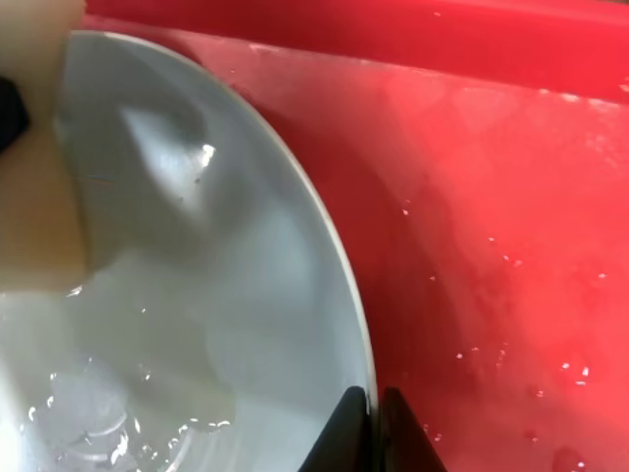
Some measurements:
Q1. How far do the arm's fingertips sit from the white plate seen at 208,333 (millimetres)?
A1. 50 millimeters

